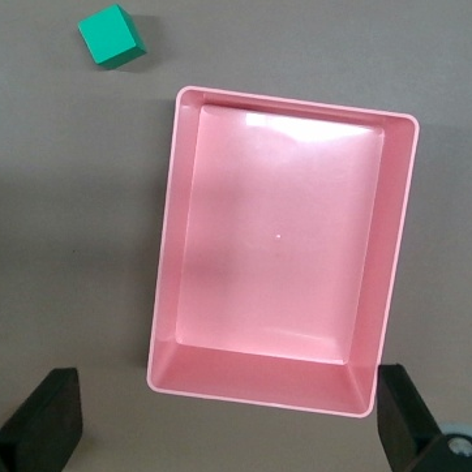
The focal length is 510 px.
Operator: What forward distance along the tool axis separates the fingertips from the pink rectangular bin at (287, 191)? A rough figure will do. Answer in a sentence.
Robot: Only counting the approach direction, the pink rectangular bin at (287, 191) is forward of the fingertip plane by 18 inches.
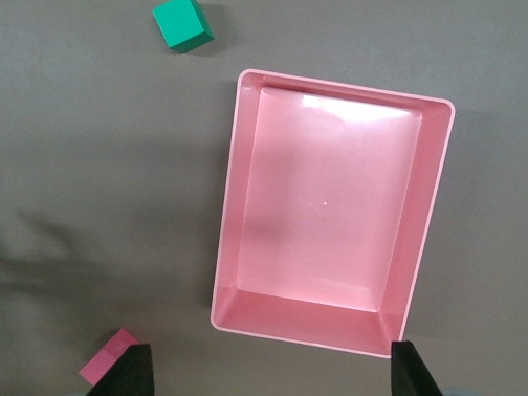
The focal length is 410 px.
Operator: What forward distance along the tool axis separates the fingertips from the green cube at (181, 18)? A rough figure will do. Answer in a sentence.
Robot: Only counting the approach direction, the green cube at (181, 18) is forward of the fingertip plane by 14 inches.
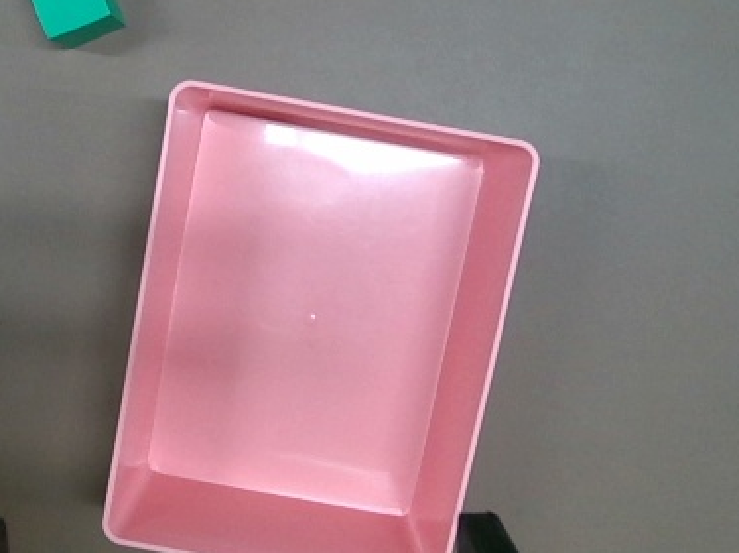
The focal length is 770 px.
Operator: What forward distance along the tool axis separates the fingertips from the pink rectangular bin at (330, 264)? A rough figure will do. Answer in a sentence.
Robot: Only counting the approach direction, the pink rectangular bin at (330, 264) is forward of the fingertip plane by 17 inches.
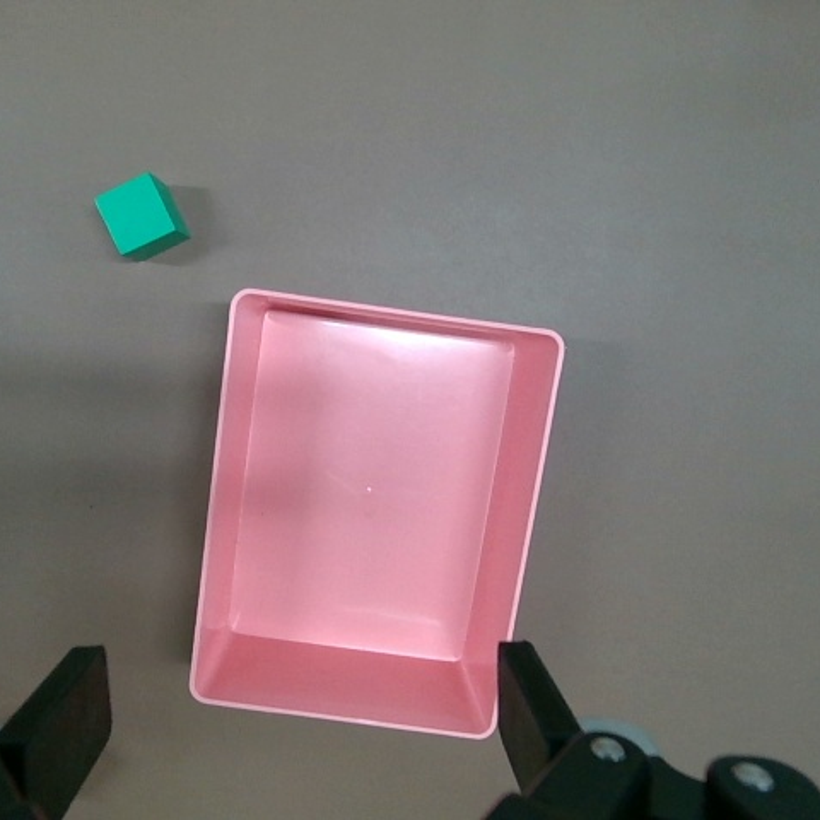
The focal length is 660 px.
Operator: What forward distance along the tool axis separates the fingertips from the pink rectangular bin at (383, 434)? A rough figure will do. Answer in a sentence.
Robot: Only counting the approach direction, the pink rectangular bin at (383, 434) is forward of the fingertip plane by 17 inches.
